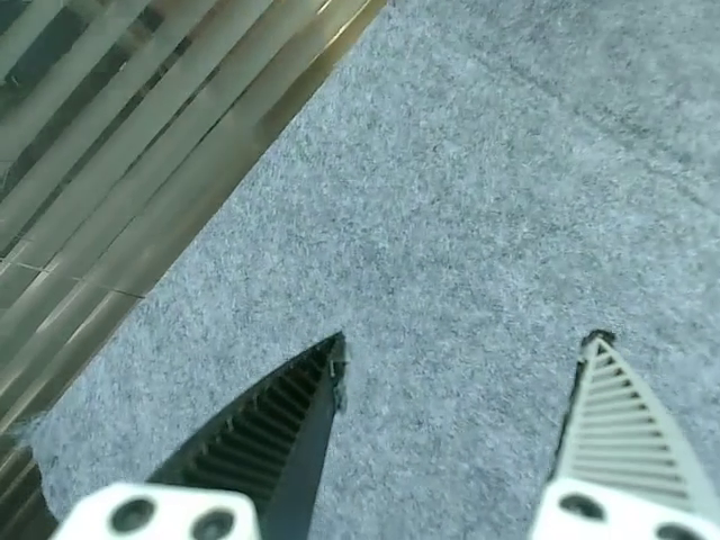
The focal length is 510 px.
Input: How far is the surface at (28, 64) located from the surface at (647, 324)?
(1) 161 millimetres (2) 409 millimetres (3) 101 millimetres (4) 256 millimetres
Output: (4) 256 millimetres
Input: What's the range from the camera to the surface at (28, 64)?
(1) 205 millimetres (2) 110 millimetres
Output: (1) 205 millimetres
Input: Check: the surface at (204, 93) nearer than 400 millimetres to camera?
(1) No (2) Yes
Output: (2) Yes
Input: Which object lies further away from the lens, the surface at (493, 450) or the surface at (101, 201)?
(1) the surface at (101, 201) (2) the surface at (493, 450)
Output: (1) the surface at (101, 201)
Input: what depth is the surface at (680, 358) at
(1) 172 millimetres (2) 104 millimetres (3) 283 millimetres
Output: (1) 172 millimetres
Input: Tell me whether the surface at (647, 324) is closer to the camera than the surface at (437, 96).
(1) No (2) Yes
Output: (2) Yes
